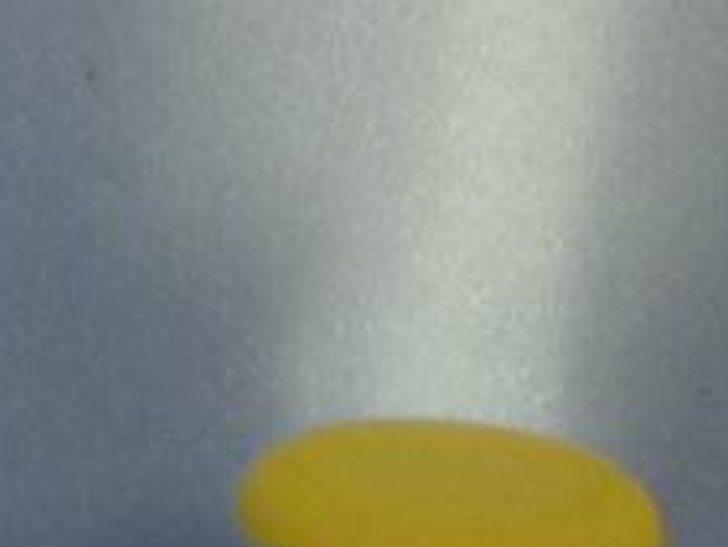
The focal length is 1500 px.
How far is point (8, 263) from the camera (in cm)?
17.5
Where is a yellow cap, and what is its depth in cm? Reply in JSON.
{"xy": [389, 506], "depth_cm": 15.5}
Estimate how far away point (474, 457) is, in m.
0.17
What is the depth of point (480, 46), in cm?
17.1
